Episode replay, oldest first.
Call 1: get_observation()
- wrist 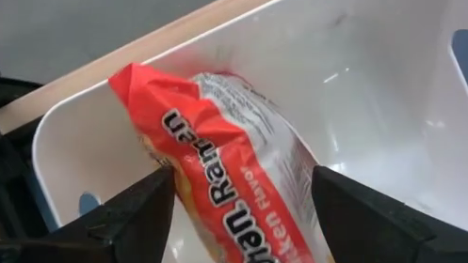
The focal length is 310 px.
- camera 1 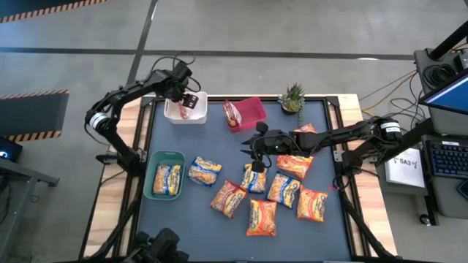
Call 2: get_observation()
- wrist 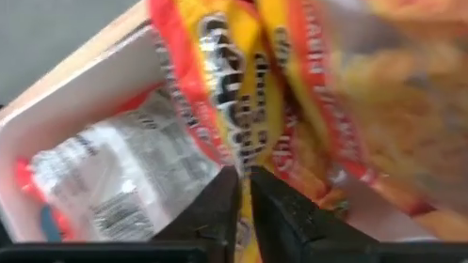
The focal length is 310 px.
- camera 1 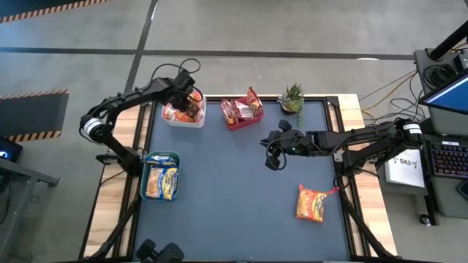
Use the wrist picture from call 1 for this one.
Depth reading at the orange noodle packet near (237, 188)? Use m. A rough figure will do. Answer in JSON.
{"answer_m": 0.10}
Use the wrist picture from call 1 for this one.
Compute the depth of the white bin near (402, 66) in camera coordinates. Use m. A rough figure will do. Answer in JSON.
{"answer_m": 0.19}
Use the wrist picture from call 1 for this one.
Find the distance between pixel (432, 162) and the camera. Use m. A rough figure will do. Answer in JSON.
{"answer_m": 0.20}
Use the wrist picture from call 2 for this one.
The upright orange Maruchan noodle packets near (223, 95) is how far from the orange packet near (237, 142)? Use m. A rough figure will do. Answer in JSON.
{"answer_m": 0.02}
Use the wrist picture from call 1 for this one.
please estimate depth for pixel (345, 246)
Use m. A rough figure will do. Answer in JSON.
{"answer_m": 0.09}
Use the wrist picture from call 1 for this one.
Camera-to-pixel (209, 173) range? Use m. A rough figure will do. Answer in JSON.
{"answer_m": 0.10}
